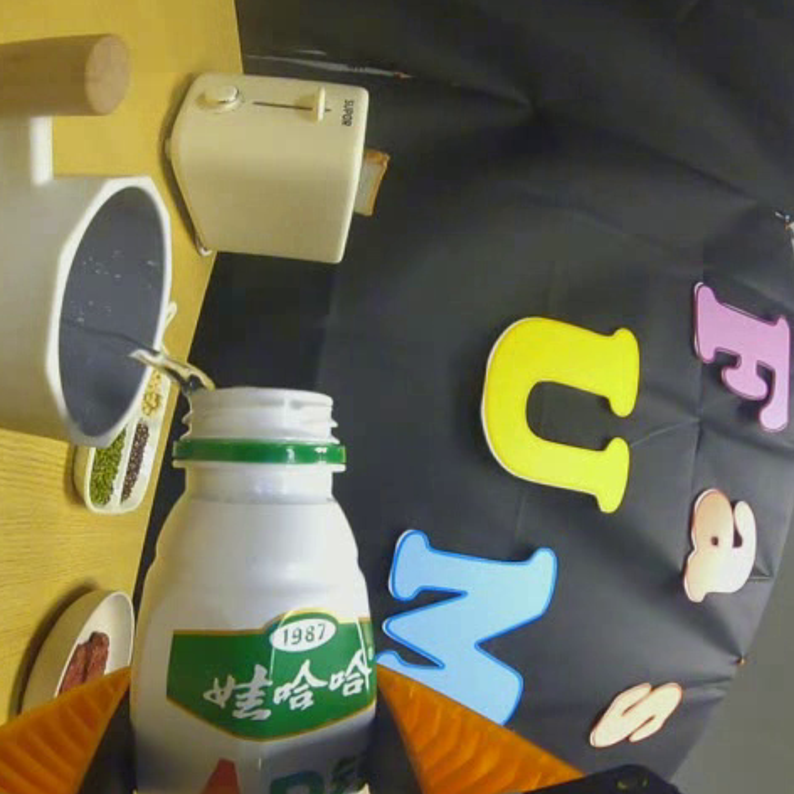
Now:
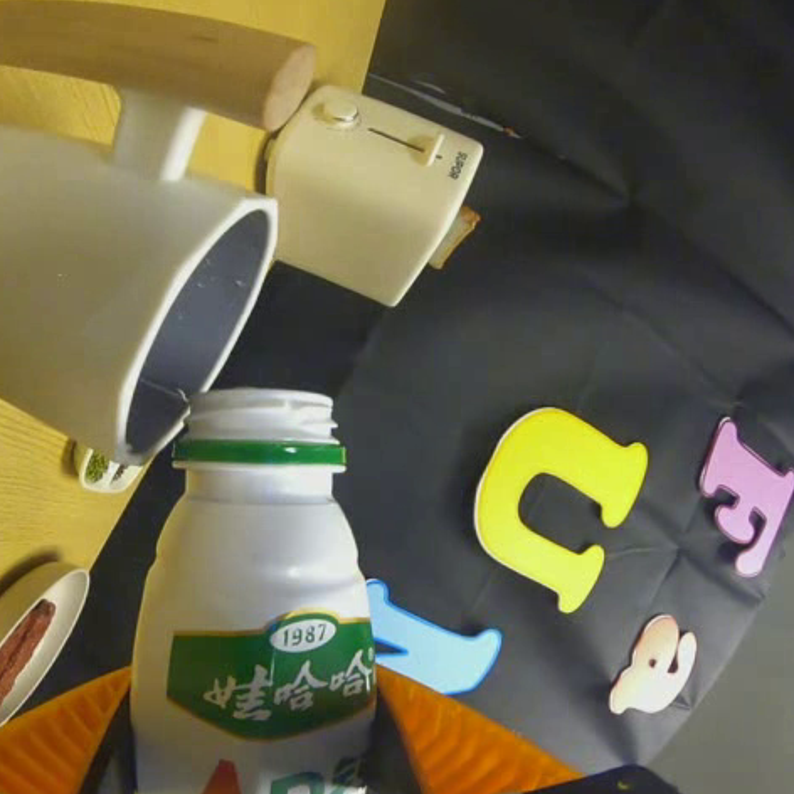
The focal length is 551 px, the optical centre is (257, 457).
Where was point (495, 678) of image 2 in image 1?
[562, 597]
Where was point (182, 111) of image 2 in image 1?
[30, 123]
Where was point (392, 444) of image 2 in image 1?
[387, 394]
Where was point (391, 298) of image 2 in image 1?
[333, 255]
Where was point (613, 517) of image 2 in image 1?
[623, 406]
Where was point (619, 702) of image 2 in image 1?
[696, 589]
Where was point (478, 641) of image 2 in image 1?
[532, 564]
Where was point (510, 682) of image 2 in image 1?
[579, 596]
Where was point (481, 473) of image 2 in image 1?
[481, 398]
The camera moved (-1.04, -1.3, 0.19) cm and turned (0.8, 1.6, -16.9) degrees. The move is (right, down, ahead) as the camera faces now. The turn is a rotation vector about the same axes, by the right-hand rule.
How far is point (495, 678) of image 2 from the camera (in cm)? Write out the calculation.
In image 1: (562, 597)
Lens distortion: too large to triangulate
Depth ≈ 73.7 cm
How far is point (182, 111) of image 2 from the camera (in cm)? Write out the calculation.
In image 1: (30, 123)
Lens distortion: too large to triangulate
Depth ≈ 8.0 cm
